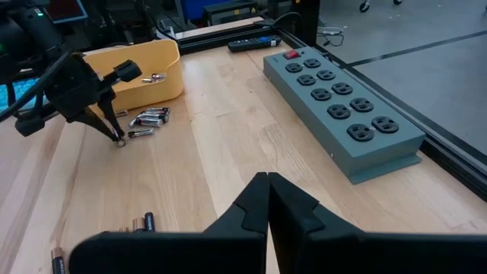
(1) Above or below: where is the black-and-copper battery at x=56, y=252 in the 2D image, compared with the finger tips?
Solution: below
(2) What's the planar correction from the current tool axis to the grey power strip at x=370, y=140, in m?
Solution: right: 0.150 meters, down: 0.057 meters
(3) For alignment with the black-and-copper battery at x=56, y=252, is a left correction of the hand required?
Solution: yep
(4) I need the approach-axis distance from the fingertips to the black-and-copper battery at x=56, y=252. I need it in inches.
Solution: 4.8 inches
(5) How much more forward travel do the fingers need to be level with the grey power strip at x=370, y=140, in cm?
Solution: 19.6 centimeters
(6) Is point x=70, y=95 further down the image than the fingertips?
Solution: nope
